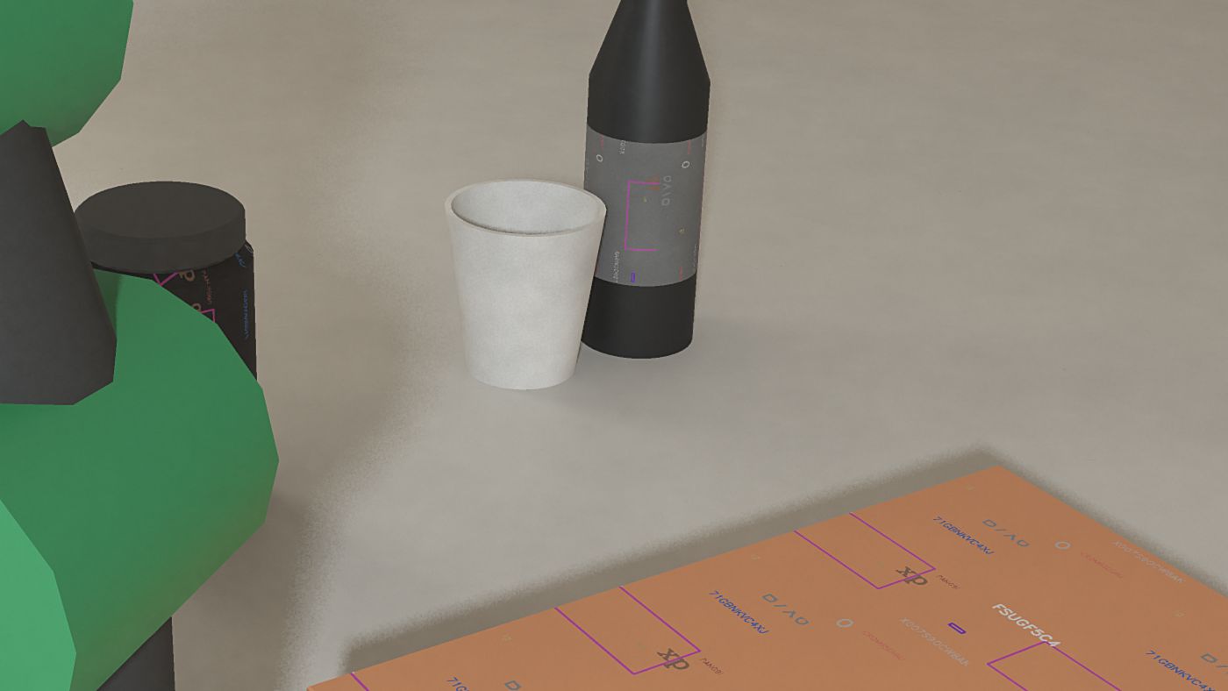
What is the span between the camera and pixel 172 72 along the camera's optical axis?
1.436 meters

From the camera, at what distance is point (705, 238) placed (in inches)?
47.16

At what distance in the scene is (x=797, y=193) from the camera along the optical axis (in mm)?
1275

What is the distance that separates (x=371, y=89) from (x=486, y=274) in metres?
0.482

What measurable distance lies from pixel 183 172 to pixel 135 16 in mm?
347

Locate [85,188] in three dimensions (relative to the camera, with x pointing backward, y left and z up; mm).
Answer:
(-1224, 314, 94)

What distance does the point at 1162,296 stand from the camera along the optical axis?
1.152 m

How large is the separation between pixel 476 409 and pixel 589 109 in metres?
0.159

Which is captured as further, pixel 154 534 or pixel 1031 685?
pixel 1031 685

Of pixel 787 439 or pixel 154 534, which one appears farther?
pixel 787 439

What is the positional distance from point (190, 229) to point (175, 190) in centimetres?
4.4

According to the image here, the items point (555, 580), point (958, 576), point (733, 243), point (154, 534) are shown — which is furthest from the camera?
point (733, 243)

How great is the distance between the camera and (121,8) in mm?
470

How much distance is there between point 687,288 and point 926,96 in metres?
0.489

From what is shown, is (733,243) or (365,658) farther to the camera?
(733,243)

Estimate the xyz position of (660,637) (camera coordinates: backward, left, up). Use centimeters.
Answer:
(-70.3, -1.6, -10.0)

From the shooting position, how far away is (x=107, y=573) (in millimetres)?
441

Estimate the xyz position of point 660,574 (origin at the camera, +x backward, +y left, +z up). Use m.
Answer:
(-0.741, -0.017, -0.082)

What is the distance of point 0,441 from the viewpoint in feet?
1.420

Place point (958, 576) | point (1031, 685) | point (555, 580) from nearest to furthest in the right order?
point (1031, 685)
point (958, 576)
point (555, 580)

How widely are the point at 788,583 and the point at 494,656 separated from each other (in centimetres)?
11.7

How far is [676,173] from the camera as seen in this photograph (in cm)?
100.6

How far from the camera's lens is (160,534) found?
18.16 inches
